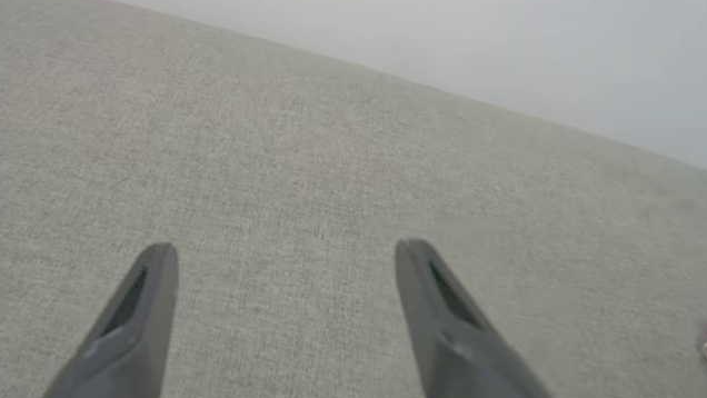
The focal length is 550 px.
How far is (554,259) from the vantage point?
0.294 metres

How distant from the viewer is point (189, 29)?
40.9cm

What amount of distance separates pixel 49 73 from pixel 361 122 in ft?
0.632

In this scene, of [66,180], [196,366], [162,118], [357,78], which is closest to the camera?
[196,366]

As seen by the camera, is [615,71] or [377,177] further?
[615,71]

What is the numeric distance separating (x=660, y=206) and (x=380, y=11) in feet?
1.087

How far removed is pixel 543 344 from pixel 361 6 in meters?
0.427

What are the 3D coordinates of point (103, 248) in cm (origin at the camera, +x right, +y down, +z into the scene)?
(-10.1, 2.0, 21.3)

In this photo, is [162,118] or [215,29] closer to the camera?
[162,118]

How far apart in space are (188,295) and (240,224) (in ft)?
0.153

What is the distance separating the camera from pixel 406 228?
0.277m

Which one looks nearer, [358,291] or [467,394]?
[467,394]

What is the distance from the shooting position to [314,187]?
0.926 ft

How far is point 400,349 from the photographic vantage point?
0.723 ft

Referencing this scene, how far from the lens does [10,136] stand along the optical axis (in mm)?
248

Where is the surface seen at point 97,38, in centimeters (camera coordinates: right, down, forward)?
(-17.7, -11.2, 35.5)

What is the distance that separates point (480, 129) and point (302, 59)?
0.467 ft

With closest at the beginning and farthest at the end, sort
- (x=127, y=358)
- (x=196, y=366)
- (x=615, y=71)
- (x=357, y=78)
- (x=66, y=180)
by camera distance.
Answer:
(x=127, y=358) < (x=196, y=366) < (x=66, y=180) < (x=357, y=78) < (x=615, y=71)

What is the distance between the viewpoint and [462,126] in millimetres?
392

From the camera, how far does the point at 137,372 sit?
74 mm

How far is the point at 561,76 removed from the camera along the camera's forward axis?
2.078ft

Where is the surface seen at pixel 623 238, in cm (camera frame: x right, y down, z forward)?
(15.3, 2.2, 33.1)

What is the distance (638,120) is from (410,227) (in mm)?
511
